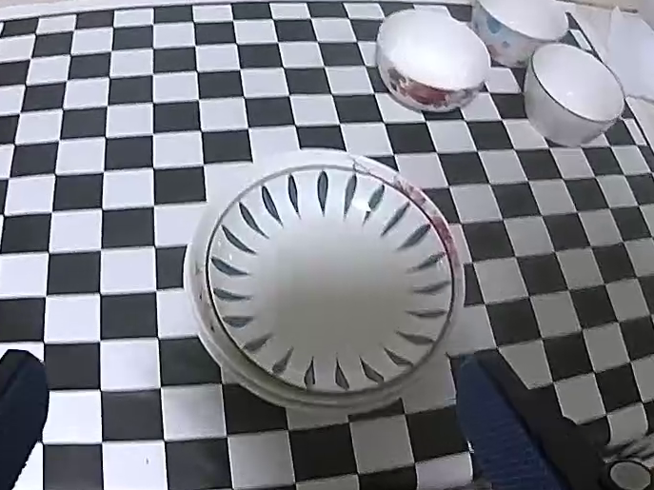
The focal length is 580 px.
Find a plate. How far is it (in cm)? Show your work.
Pixel: (327, 279)
Endpoints: (234, 195), (420, 371)
Span in the image = √((420 − 234)² + (371 − 195)²) = 256 px
True span ≈ 17.7 cm
Distance from the camera = focal length × true span / span in the image = 580 × 17.7 / 256 = 40.1 cm
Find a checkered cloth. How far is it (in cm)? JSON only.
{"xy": [26, 176], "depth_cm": 47.0}
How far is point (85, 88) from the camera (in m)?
0.528
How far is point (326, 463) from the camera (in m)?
0.354
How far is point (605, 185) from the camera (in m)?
0.494
